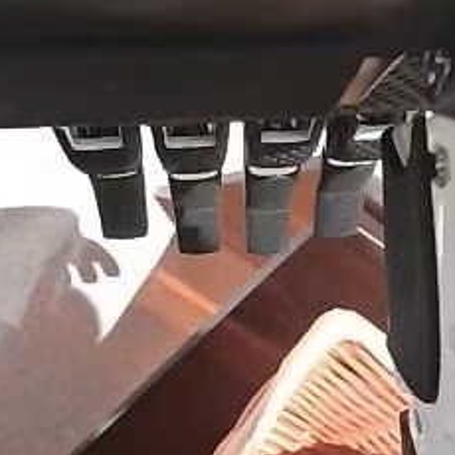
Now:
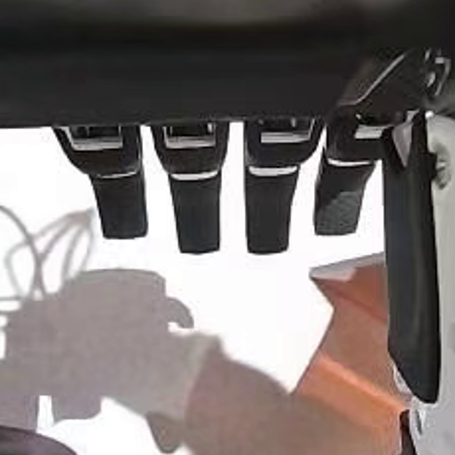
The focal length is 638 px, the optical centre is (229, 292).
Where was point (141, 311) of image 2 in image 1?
out of view
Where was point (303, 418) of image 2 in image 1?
[138, 326]
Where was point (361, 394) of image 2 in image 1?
[192, 305]
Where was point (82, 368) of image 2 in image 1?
out of view
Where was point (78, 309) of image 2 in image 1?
out of view
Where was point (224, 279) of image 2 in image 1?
[68, 192]
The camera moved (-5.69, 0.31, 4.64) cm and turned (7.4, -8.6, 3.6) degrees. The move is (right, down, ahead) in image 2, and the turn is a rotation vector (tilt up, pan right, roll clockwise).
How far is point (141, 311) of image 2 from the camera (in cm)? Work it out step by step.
Match in image 1: out of view, so can't triangulate
Depth by eye: about 53.4 cm
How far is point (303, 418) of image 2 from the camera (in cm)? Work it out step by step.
Match in image 1: (138, 326)
Lens distortion: small
Without the rotation = (138, 326) rotated by (-7.4, 8.6, -3.6) degrees = (239, 412)
Disparity in x = 239 - 303 = -64 px
Pixels from centre = 239 - 229 = 10 px
Depth = (focal length * move right - pixels from centre * move ahead) / disparity = (638 * (-5.69) - 10 * 4.64) / (-64) = (-3630.22 - 46.4) / (-64) = -3676.62 / (-64) = 57.4 cm
